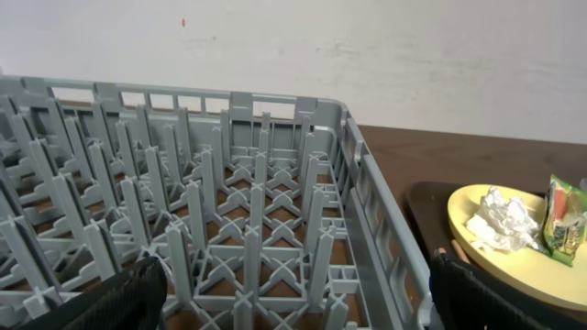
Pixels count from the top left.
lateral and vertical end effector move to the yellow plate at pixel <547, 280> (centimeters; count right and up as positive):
(26.1, -16.9)
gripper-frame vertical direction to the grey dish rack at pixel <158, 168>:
down
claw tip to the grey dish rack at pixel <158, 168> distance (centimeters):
24.7
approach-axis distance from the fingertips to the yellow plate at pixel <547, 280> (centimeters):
15.2
